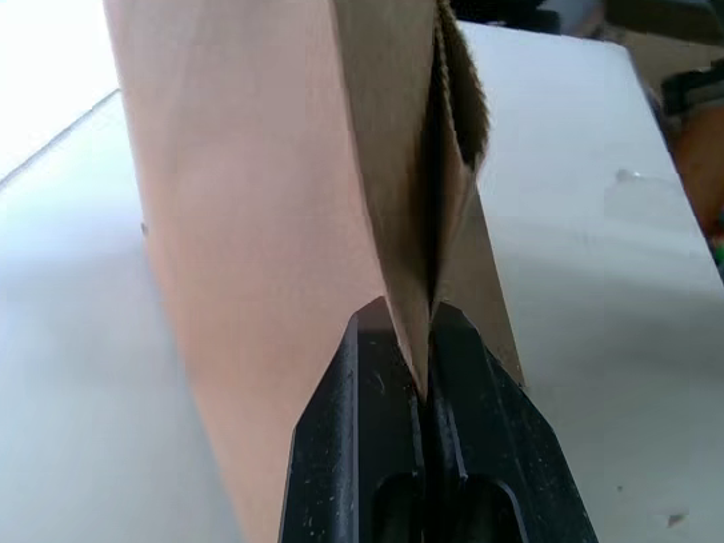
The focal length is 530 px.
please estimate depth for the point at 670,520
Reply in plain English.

The depth of the point at 670,520 is 7.2 in.

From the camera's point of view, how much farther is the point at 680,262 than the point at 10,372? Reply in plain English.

The camera's distance to the point at 680,262 is greater than its distance to the point at 10,372 by 3.9 in.

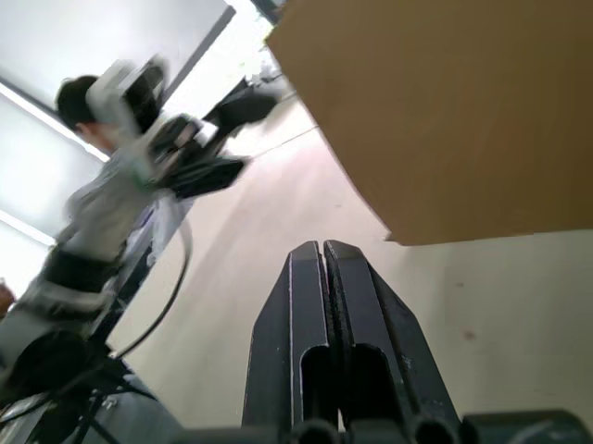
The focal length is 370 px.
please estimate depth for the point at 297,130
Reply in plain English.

The depth of the point at 297,130 is 20.9 in.

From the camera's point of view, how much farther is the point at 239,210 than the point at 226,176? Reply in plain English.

The camera's distance to the point at 239,210 is greater than its distance to the point at 226,176 by 9.0 in.

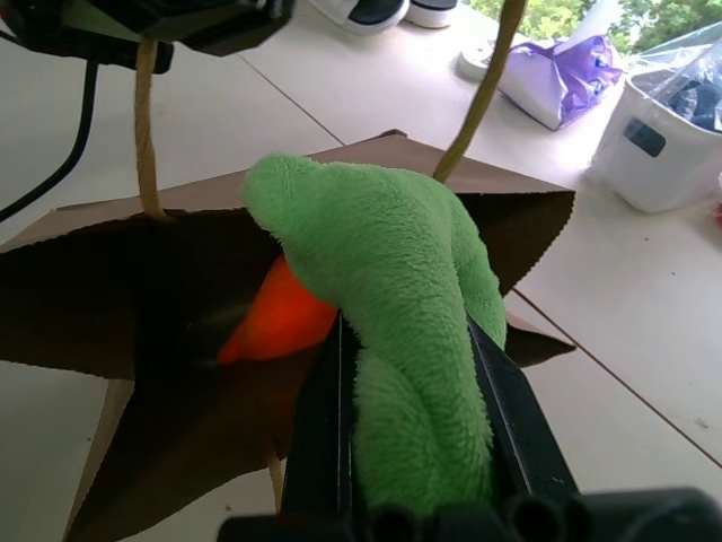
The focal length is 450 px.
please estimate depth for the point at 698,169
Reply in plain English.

The depth of the point at 698,169 is 14.5 in.

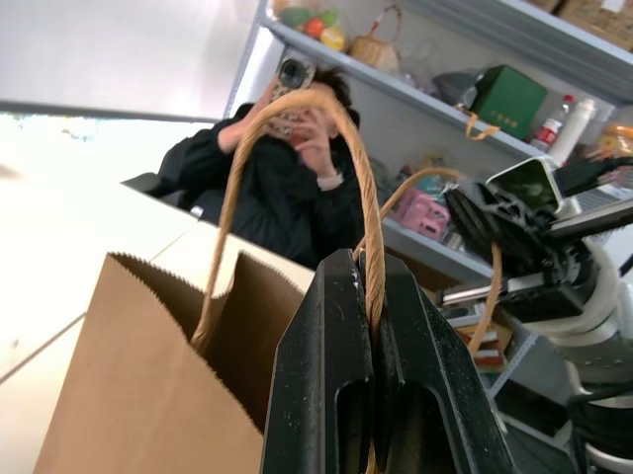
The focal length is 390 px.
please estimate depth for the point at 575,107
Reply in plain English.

The depth of the point at 575,107 is 51.9 in.

